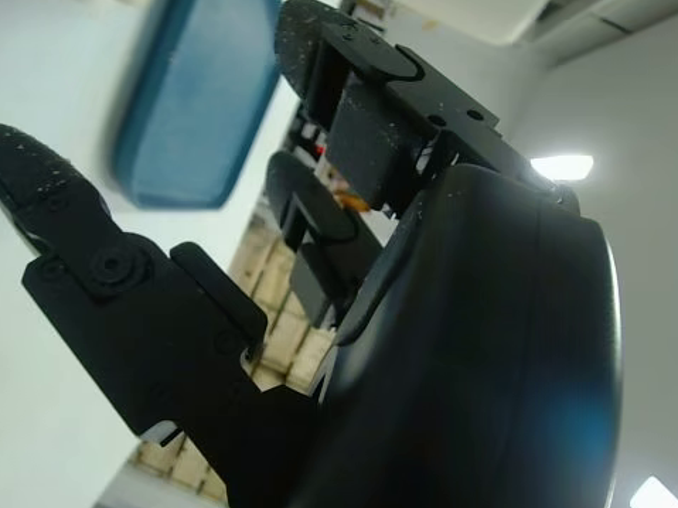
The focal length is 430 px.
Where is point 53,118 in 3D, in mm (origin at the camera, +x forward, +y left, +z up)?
(163, 113, 54)

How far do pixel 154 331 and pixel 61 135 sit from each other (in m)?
0.146

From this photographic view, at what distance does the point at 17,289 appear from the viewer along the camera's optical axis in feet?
0.607

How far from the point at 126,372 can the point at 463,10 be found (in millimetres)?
264

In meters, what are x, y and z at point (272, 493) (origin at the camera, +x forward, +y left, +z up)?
(0.063, 0.010, -0.036)

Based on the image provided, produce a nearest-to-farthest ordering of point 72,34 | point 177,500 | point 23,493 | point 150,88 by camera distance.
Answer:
point 72,34 → point 150,88 → point 23,493 → point 177,500

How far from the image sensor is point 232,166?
0.426 metres

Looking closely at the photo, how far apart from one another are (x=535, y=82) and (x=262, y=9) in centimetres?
534.9

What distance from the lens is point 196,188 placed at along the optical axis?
1.156 ft

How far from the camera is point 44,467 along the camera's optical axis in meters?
0.310

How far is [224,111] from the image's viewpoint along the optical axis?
13.34 inches

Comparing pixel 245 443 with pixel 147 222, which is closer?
pixel 245 443

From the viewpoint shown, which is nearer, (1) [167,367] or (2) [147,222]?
(1) [167,367]

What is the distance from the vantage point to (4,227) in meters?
0.161

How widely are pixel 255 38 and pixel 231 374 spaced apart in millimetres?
334

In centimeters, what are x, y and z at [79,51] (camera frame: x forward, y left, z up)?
(16.0, 10.0, 7.8)

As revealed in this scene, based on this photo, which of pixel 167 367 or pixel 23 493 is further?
pixel 23 493

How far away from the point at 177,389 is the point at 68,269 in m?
0.029

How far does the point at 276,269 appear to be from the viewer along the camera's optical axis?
322.4 cm

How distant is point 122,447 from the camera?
545mm

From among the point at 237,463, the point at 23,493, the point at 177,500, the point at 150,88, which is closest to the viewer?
the point at 237,463

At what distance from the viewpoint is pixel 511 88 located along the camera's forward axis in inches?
190.43
